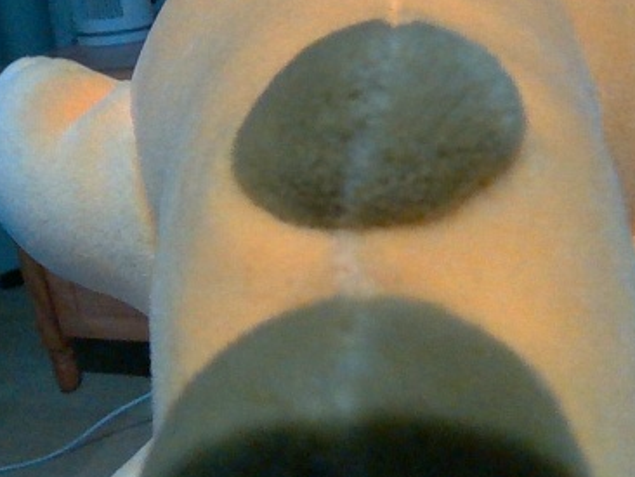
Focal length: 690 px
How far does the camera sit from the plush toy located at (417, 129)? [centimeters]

approx. 7.5 cm

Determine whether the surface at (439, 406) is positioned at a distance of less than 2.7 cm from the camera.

no

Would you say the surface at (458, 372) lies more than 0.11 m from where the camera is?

no

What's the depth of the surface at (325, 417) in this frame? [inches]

approx. 2.6 in

